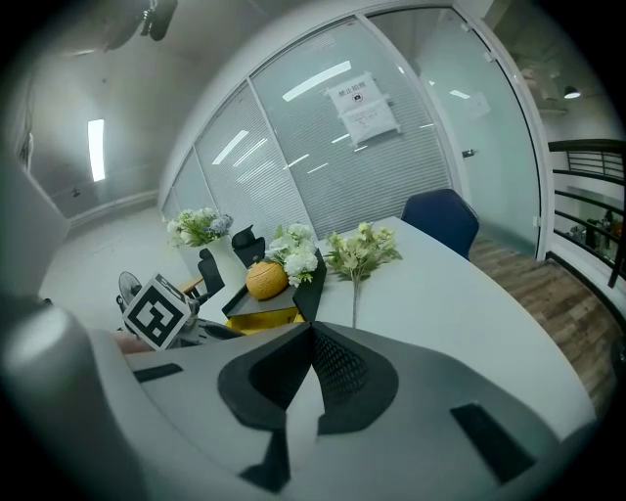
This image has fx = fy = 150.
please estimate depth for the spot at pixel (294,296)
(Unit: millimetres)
About 239 millimetres.
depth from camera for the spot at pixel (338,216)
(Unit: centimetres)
About 109.0 centimetres.
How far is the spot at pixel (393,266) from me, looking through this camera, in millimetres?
About 335 millimetres.
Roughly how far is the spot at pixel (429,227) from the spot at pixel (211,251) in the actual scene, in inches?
About 36.8 inches.
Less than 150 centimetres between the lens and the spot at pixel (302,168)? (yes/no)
Yes.
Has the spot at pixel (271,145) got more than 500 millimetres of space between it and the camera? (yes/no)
Yes.
